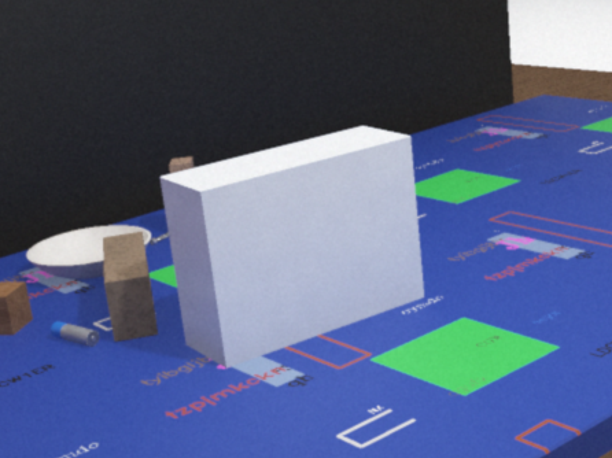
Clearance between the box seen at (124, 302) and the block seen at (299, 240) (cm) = 3.9
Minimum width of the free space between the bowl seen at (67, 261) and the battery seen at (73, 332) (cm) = 11.6
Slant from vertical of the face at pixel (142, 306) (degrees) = 0
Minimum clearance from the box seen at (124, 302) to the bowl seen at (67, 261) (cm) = 1.9
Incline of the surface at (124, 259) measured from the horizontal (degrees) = 0
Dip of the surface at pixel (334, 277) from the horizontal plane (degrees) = 90
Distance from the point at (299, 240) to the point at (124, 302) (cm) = 17.2
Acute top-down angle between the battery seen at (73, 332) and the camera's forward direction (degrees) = 47
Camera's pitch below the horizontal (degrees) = 17
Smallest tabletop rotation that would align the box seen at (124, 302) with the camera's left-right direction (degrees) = 80
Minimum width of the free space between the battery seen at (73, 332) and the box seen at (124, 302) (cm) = 1.2
